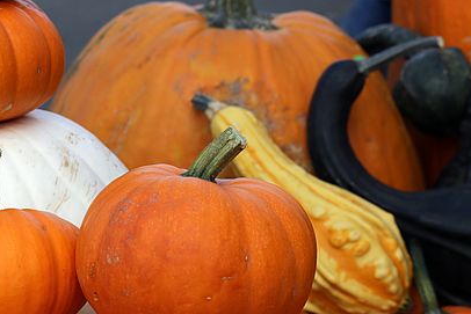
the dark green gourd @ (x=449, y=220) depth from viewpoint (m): 1.014
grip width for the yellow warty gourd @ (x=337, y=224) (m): 0.070
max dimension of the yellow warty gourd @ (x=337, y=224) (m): 0.168
